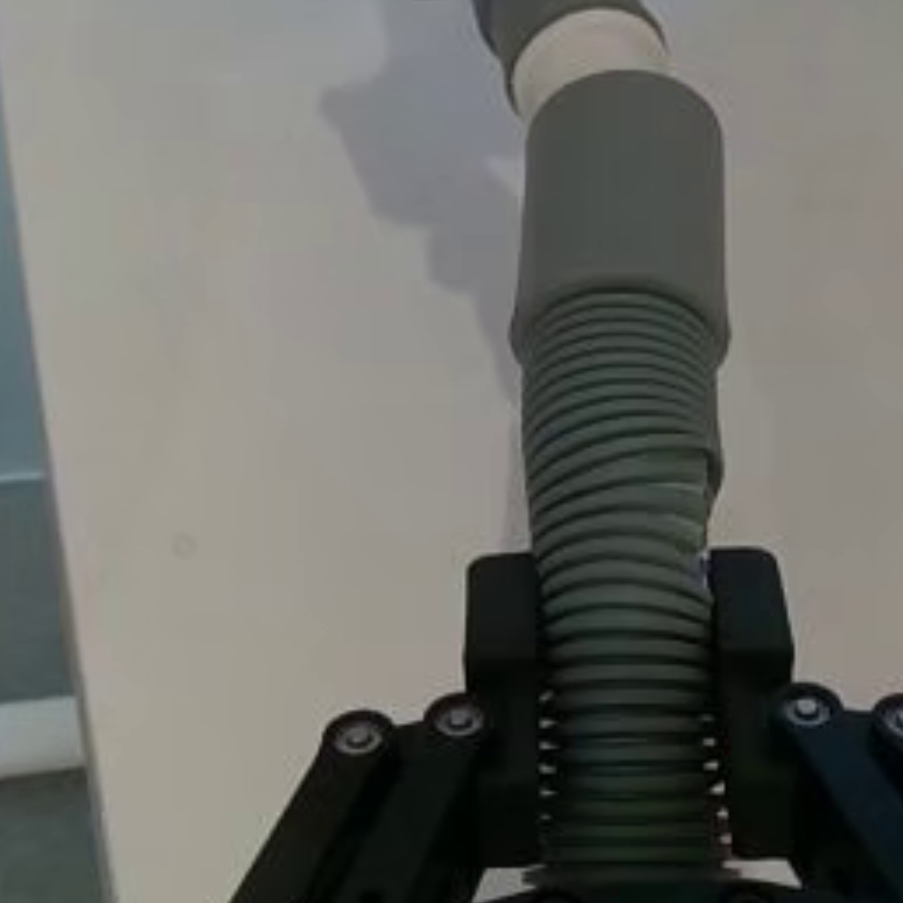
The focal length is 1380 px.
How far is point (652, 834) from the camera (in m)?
0.157
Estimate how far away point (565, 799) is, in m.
0.159
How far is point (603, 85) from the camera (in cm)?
20.3
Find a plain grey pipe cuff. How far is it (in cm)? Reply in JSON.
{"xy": [621, 155], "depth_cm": 19.3}
